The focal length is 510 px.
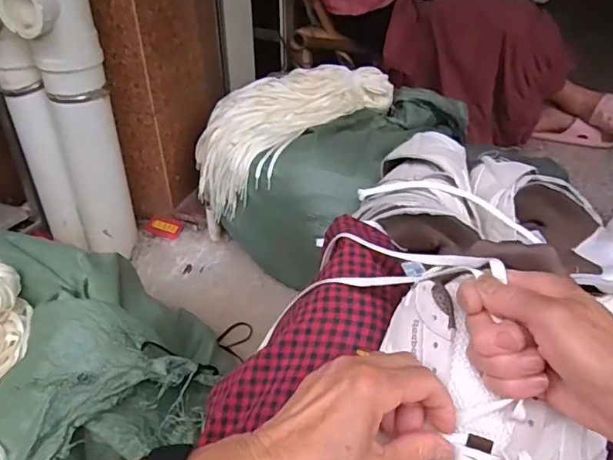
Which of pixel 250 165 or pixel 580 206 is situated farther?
pixel 250 165

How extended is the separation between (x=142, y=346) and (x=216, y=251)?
0.465m

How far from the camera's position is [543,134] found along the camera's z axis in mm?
1445

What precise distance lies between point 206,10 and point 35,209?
0.619 m

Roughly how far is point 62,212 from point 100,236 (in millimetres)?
95

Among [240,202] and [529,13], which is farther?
[529,13]

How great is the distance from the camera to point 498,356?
30.2 centimetres

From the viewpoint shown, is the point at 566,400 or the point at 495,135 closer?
the point at 566,400

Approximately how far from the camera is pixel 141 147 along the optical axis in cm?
107.8

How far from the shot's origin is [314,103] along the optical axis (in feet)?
3.400

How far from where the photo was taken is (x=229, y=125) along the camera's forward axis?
985 mm

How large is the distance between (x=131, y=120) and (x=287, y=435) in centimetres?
90.9

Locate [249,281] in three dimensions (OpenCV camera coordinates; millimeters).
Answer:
(-118, 107, 1030)

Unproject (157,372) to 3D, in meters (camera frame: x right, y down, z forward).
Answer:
(-0.181, 0.172, 0.600)

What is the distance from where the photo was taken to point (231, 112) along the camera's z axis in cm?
101.9

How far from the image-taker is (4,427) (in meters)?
0.581

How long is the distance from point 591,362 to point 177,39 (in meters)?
1.031

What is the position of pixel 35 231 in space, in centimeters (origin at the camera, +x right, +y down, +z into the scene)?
(-65.2, 0.4, 119.7)

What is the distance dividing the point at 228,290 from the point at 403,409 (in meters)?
0.740

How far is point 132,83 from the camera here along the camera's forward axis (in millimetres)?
1011

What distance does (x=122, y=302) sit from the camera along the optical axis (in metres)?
0.697

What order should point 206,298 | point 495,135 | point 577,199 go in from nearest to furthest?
point 577,199 → point 206,298 → point 495,135

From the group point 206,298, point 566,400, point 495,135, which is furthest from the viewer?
point 495,135
